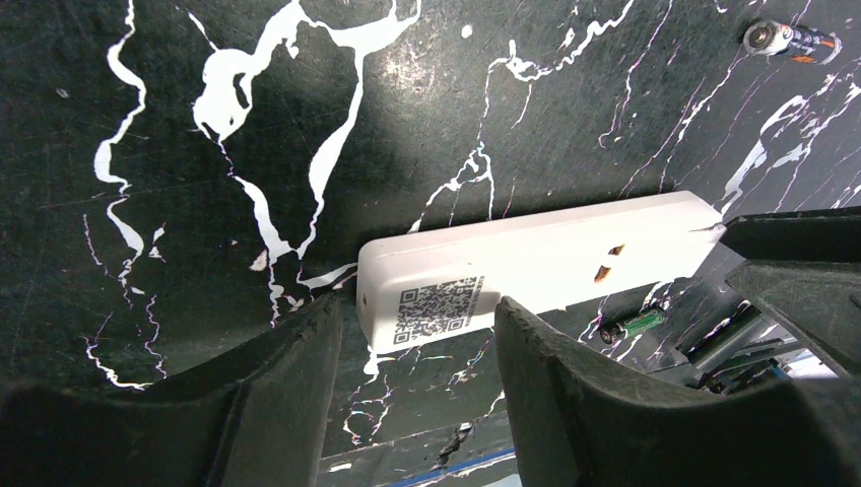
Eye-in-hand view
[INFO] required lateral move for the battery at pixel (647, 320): right
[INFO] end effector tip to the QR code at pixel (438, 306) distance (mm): 14
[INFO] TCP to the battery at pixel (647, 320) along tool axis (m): 0.050
